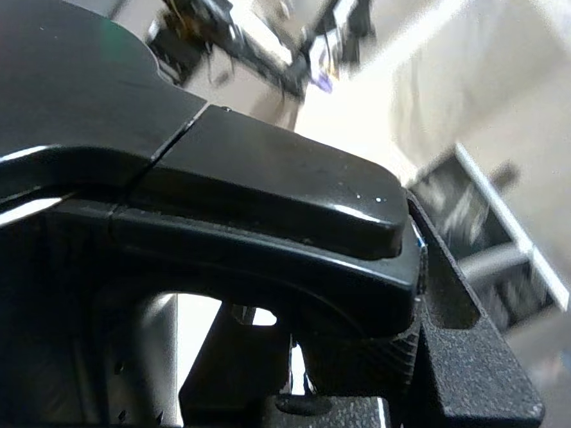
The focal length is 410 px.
Looking through the camera, the surface at (316, 37) is about 4.2 feet away.
The distance from the camera to the surface at (557, 1) comes out to 3.9 feet.
The camera is separated from the surface at (334, 34) by 4.3 feet.
The picture puts the surface at (385, 72) at a depth of 4.8 feet.
From where the picture was taken, the surface at (464, 92) is about 4.8 feet away.
